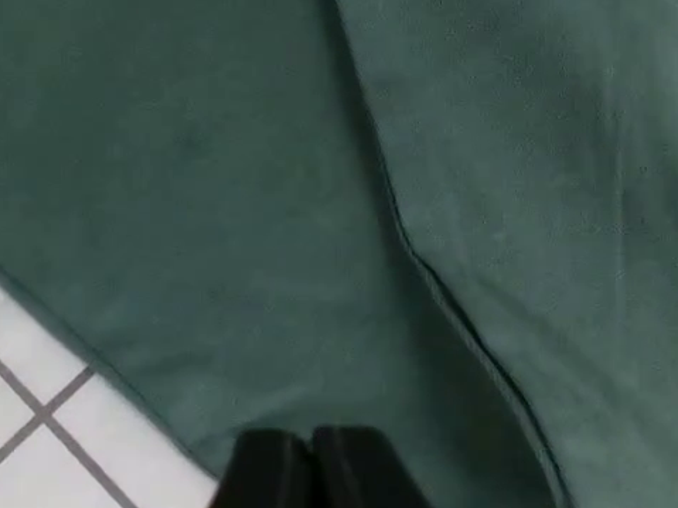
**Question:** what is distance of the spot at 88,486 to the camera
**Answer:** 27.5cm.

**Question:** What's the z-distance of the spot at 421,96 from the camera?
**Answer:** 29.7cm.

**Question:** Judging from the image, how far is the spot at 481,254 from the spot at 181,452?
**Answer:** 7.9cm.

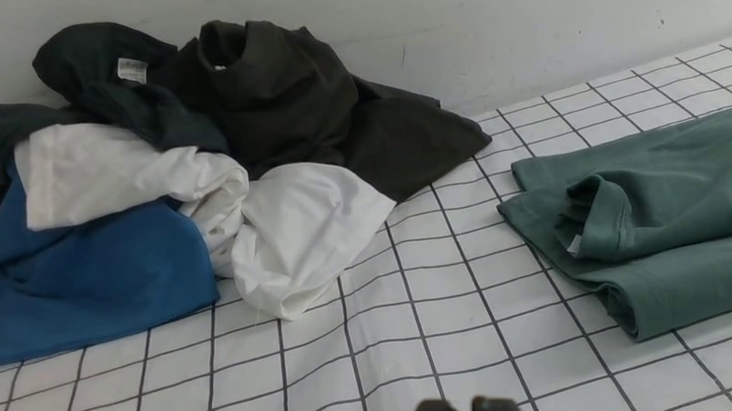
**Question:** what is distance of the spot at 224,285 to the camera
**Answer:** 64.6cm.

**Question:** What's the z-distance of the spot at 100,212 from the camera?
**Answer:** 64.7cm.

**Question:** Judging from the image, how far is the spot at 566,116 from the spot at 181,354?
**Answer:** 41.7cm.

